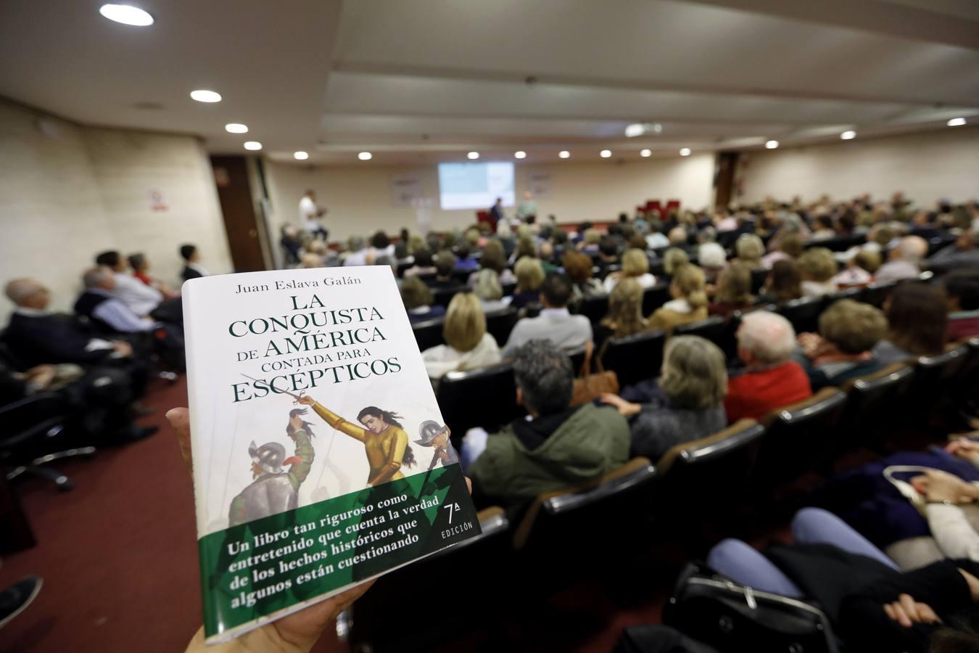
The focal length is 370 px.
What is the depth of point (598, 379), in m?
1.876
